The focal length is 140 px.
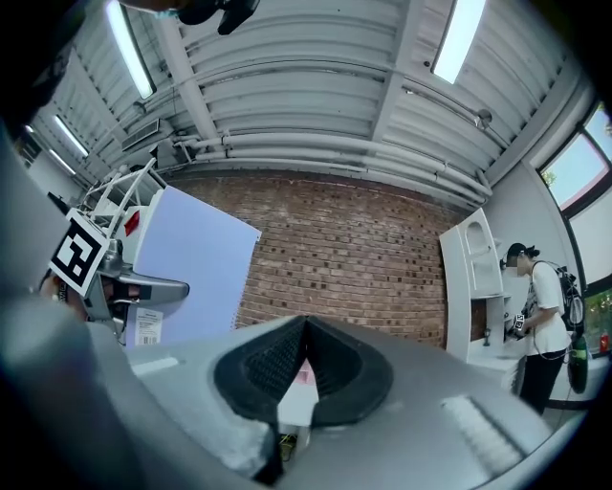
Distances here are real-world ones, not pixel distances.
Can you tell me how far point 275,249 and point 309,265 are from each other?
311 millimetres

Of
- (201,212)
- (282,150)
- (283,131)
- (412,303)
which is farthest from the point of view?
(283,131)

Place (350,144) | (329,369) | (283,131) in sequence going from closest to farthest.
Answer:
1. (329,369)
2. (350,144)
3. (283,131)

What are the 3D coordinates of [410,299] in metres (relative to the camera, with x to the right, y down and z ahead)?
(0.885, 0.453, 1.028)

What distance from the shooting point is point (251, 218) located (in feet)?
4.276

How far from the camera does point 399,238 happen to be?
123.1 cm

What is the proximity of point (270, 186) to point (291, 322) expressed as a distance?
1.570m

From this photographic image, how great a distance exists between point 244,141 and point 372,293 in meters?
1.809

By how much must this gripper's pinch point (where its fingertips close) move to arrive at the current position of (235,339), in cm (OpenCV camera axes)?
(-3.2, -0.1, -4.0)

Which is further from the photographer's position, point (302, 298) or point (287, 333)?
point (302, 298)

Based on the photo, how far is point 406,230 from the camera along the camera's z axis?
1266 millimetres

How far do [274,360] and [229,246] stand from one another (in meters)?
0.198

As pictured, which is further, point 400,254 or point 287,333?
point 400,254

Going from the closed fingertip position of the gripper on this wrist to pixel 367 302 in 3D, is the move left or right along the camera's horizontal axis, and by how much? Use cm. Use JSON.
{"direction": "right", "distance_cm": 48.4}

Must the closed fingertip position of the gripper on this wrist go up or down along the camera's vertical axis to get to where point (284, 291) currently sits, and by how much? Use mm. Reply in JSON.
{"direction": "down", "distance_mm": 297}

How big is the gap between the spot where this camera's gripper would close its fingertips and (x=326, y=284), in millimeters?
1024

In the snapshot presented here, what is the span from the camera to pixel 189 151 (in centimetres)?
137.3

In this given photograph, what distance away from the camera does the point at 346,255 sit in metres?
1.175

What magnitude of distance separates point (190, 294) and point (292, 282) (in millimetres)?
939

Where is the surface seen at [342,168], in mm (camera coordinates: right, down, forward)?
(388, -814, 1404)

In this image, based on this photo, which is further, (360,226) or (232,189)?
(232,189)

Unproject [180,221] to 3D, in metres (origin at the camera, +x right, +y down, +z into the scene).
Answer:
(-0.188, -0.036, 0.174)

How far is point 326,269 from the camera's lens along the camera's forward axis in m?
1.131

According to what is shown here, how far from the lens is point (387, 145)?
3.538 feet

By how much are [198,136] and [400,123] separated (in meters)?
2.343

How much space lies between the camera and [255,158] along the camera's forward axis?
136.4 centimetres

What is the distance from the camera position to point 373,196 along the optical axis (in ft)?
4.634
